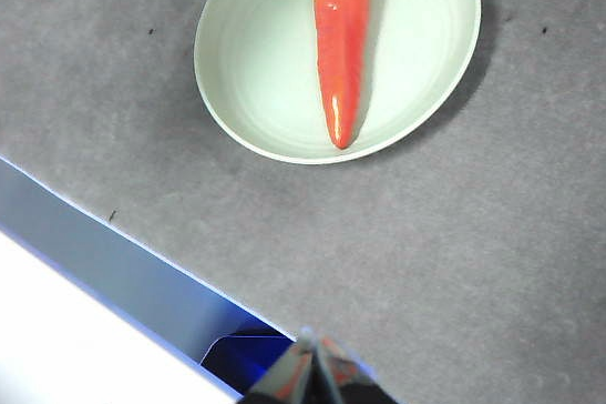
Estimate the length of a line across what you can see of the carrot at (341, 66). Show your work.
Physical size ≈ 3.0 cm
Opposite edges: (318, 66), (361, 66)
Apparent size = 361 - 318 = 43 px
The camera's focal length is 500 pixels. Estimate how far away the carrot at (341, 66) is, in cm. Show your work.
Distance = focal length · physical size / apparent size = 500 · 3.0 / 43 = 34.9 cm
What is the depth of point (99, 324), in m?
0.355
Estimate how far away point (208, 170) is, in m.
0.369
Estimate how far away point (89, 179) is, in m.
0.394
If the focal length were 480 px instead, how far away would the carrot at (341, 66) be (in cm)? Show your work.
Distance = focal length · physical size / apparent size = 480 · 3.0 / 43 = 33.5 cm
